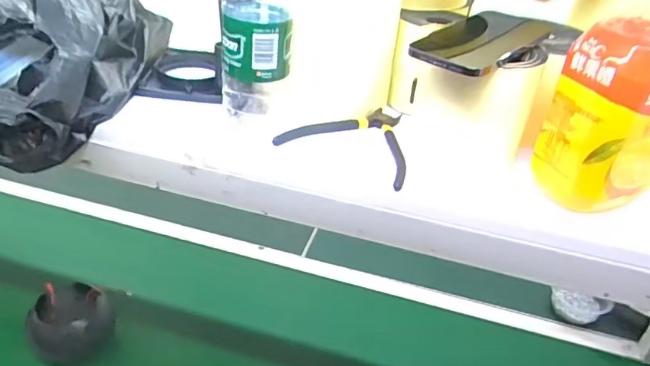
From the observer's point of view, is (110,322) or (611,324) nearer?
(110,322)

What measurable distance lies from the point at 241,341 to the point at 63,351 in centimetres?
40.5

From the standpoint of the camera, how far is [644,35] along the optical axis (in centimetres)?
38.1

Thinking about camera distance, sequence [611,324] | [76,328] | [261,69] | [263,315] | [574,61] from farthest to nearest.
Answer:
[263,315]
[611,324]
[76,328]
[261,69]
[574,61]

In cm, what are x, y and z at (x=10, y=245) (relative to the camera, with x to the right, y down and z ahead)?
(-88.8, 17.6, 146.6)

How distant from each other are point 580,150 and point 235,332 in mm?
888

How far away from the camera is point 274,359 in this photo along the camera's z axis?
1131mm

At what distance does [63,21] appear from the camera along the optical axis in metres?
0.497

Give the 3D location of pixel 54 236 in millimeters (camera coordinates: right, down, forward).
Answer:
(-753, 148, 1451)

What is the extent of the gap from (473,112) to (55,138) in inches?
14.69

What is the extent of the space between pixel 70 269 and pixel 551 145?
1392mm

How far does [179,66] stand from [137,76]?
0.231 ft

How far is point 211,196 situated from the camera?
0.507 meters

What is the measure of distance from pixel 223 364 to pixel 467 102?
2.872 feet

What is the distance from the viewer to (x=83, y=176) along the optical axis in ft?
3.925

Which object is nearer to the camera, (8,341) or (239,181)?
(239,181)

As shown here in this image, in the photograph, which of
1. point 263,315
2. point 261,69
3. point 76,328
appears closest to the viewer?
point 261,69

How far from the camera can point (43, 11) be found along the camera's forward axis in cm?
50.0

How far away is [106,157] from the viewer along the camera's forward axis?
1.721ft

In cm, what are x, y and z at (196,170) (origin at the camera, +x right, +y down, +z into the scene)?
(-12.2, -1.2, 49.8)

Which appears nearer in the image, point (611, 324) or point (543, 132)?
point (543, 132)

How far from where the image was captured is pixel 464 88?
0.451m

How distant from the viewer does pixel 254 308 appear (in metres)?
1.358
